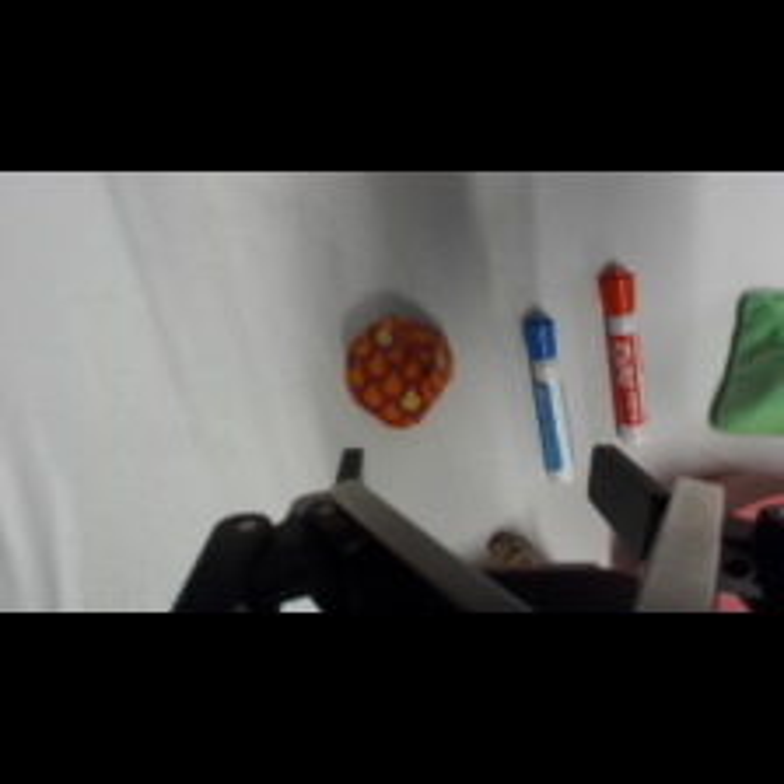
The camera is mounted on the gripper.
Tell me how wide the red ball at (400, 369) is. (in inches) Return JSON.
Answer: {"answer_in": 2.4}
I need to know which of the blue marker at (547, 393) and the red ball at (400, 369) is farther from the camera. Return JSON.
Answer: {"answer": "blue marker"}
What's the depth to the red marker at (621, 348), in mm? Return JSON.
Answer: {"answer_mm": 278}
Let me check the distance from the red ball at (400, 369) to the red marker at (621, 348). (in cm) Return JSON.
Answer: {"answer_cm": 14.9}
